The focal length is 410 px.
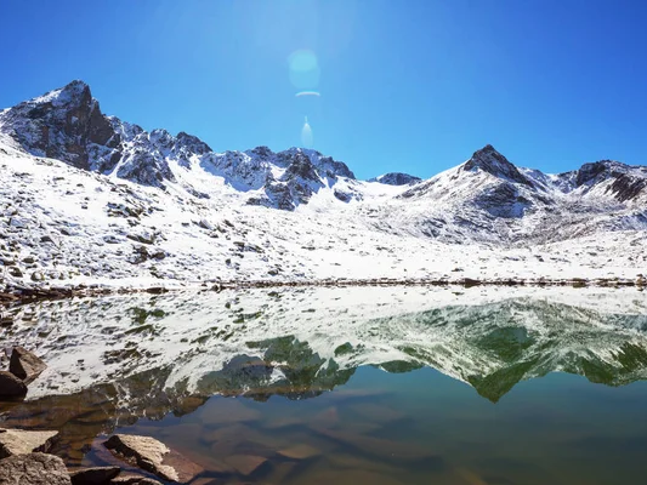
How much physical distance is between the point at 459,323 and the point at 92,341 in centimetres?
1547

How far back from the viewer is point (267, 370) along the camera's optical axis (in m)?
11.5

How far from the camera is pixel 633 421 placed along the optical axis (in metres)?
7.37

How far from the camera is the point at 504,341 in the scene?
589 inches

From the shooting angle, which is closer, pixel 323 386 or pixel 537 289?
pixel 323 386

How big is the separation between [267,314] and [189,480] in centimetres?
1680

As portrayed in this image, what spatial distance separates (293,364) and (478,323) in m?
11.0

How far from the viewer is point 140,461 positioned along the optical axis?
6.07 metres

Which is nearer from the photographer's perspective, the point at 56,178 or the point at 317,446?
the point at 317,446

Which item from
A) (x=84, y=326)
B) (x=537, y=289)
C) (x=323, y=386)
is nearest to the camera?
(x=323, y=386)

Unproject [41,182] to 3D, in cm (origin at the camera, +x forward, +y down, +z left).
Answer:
(4785, -696, 3273)

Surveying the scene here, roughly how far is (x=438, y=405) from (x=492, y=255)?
222 ft

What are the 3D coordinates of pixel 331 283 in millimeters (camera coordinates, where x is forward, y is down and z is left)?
(43166, 4252, -873)

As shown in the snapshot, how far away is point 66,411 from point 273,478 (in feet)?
17.0

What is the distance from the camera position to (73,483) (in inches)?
217

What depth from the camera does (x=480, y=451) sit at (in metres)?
6.24

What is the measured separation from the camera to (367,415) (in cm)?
798

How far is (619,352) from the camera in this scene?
13230mm

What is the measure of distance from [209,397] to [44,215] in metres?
39.4

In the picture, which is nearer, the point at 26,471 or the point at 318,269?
the point at 26,471

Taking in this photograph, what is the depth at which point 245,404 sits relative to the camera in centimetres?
879

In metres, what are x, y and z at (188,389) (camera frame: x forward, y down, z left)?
(9.77, 3.49, 3.19)

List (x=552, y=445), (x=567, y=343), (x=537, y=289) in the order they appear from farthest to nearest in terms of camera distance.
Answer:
1. (x=537, y=289)
2. (x=567, y=343)
3. (x=552, y=445)
